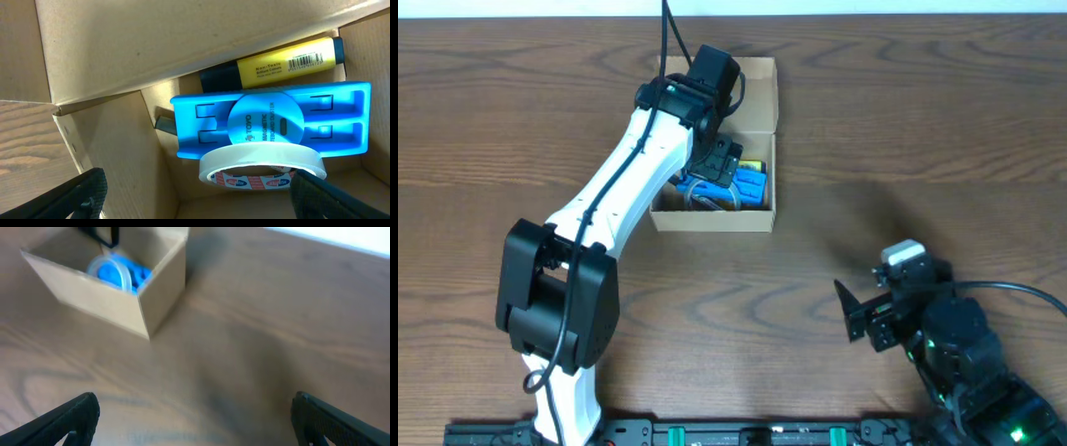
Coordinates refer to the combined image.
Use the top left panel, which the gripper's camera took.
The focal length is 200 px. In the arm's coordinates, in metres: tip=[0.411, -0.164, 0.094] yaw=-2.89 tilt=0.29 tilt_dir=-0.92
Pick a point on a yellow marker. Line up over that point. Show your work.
Yellow marker: at (287, 61)
Going straight down, the gripper lands at: (204, 136)
Offset right in the image ≈ 0.062 m
Offset up in the image ≈ 0.060 m
Image right, in the arm's axes = (cos(yaw), sin(yaw)) = (cos(-2.89), sin(-2.89)) = (-0.969, -0.249)
Image up, in the arm's axes = (-sin(yaw), cos(yaw)) = (0.249, -0.969)
Move = offset right × image right + offset up × image up = 0.062 × (-0.969, -0.249) + 0.060 × (0.249, -0.969) = (-0.045, -0.074) m
New position = tip + move = (0.411, -0.164) + (-0.045, -0.074) = (0.366, -0.238) m
Length of the move = √((-0.045)² + (-0.074)²) = 0.087 m
Lined up already (within 0.02 m)? 0.087 ≥ 0.02, so no
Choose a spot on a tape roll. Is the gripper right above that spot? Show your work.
Tape roll: at (262, 161)
Going straight down, the gripper lands at: (204, 136)
Offset right in the image ≈ 0.036 m
Offset up in the image ≈ 0.001 m
Image right, in the arm's axes = (cos(yaw), sin(yaw)) = (cos(-2.89), sin(-2.89)) = (-0.969, -0.249)
Image up, in the arm's axes = (-sin(yaw), cos(yaw)) = (0.249, -0.969)
Move = offset right × image right + offset up × image up = 0.036 × (-0.969, -0.249) + 0.001 × (0.249, -0.969) = (-0.035, -0.010) m
New position = tip + move = (0.411, -0.164) + (-0.035, -0.010) = (0.376, -0.174) m
Length of the move = √((-0.035)² + (-0.010)²) = 0.036 m
Lined up (within 0.02 m)? 0.036 ≥ 0.02, so no
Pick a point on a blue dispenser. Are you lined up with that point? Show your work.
Blue dispenser: at (275, 121)
Going straight down, the gripper lands at: (204, 136)
Offset right in the image ≈ 0.049 m
Offset up in the image ≈ 0.018 m
Image right, in the arm's axes = (cos(yaw), sin(yaw)) = (cos(-2.89), sin(-2.89)) = (-0.969, -0.249)
Image up, in the arm's axes = (-sin(yaw), cos(yaw)) = (0.249, -0.969)
Move = offset right × image right + offset up × image up = 0.049 × (-0.969, -0.249) + 0.018 × (0.249, -0.969) = (-0.043, -0.030) m
New position = tip + move = (0.411, -0.164) + (-0.043, -0.030) = (0.368, -0.194) m
Length of the move = √((-0.043)² + (-0.030)²) = 0.052 m
Lined up (within 0.02 m)? 0.052 ≥ 0.02, so no
